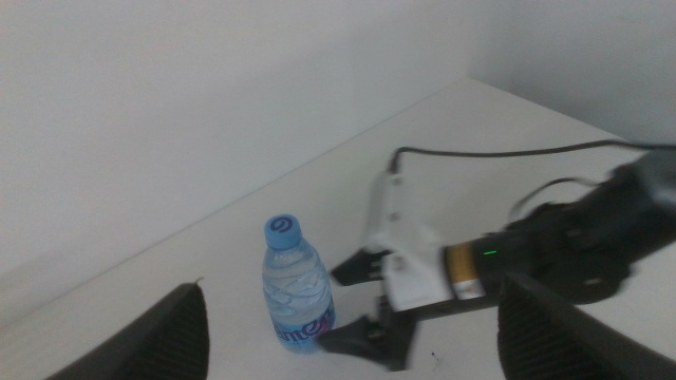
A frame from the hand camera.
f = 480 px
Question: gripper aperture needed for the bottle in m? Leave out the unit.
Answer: 0.065

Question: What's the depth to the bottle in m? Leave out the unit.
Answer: 0.440

